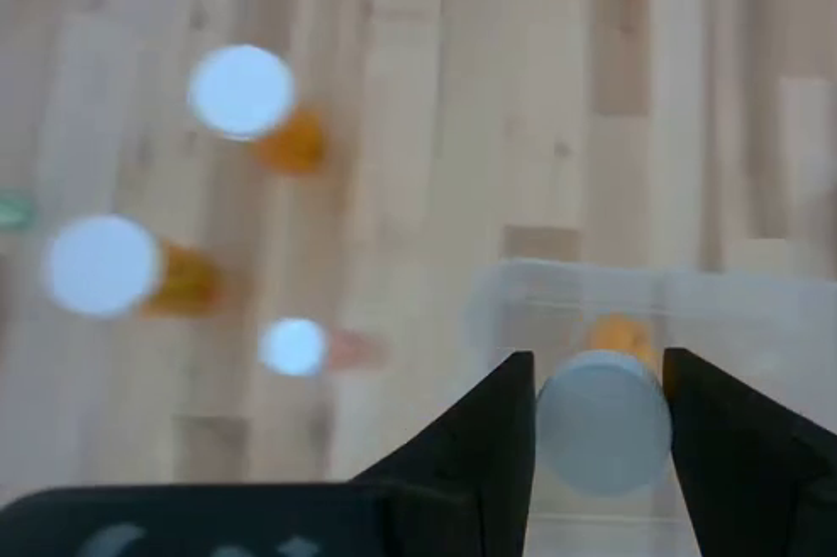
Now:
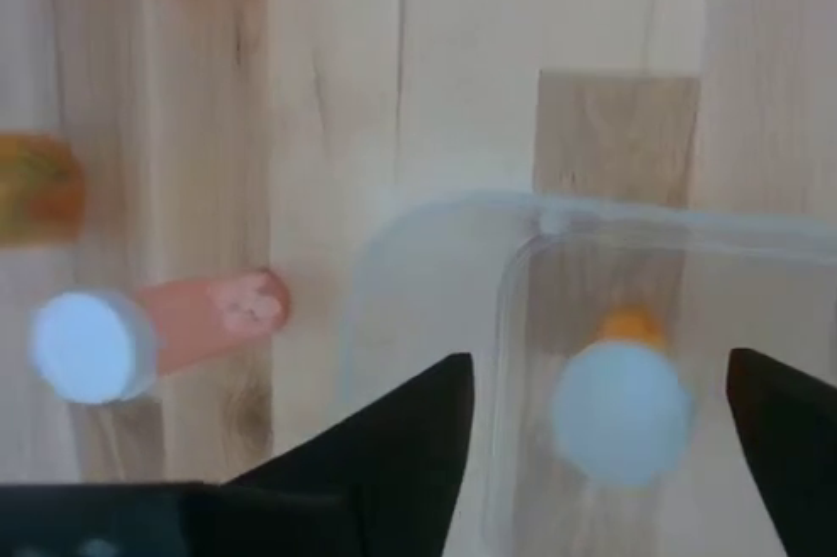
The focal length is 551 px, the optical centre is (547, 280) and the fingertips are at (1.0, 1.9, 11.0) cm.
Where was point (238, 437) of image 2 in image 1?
[309, 446]
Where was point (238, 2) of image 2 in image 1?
[341, 184]
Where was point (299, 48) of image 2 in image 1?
[374, 210]
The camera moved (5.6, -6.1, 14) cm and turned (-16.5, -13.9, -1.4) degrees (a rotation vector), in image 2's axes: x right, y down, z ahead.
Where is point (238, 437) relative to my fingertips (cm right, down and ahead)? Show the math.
Match in image 1: (309, 446)
Lens distortion: small
With the camera's turn undone = (309, 446) rotated by (16.5, 13.9, 1.4) degrees = (460, 273)
Shift in x = 460 − 238 = 222 px
Pixels from centre = 460 − 547 = -87 px
Depth = (focal length × move right − pixels from centre × move ahead) / shift = (551 × 5.6 − (-87) × 14) / 222 = (3085.6 − (-1218)) / 222 = 4303.6 / 222 = 19.4 cm
Right of the camera = (x − centre x) × depth / focal length = (238 − 547) × 19.4 / 551 = -10.9 cm
Down from the camera = (y − centre y) × depth / focal length = (437 − 280) × 19.4 / 551 = 5.5 cm
From the fingertips = (right, down, depth) − fingertips = (-10.9, 5.5, 19.4) − (1.0, 1.9, 11.0) = (-11.9, 3.6, 8.4) cm
Would the fingertips close on that exact spot? no
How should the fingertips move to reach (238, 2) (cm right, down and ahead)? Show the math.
Match in image 1: (341, 184)
Lens distortion: small
With the camera's turn undone = (341, 184) rotated by (16.5, 13.9, 1.4) degrees = (476, 14)
Shift in x = 476 − 238 = 238 px
Pixels from centre = 476 − 547 = -71 px
Depth = (focal length × move right − pixels from centre × move ahead) / shift = (551 × 5.6 − (-71) × 14) / 238 = (3085.6 − (-994)) / 238 = 4079.6 / 238 = 17.1 cm
Right of the camera ≈ -9.7 cm
Down from the camera ≈ -8.8 cm
From the fingertips = (right, down, depth) − fingertips = (-9.7, -8.8, 17.1) − (1.0, 1.9, 11.0) = (-10.7, -10.7, 6.1) cm
Would the fingertips close on that exact spot? no
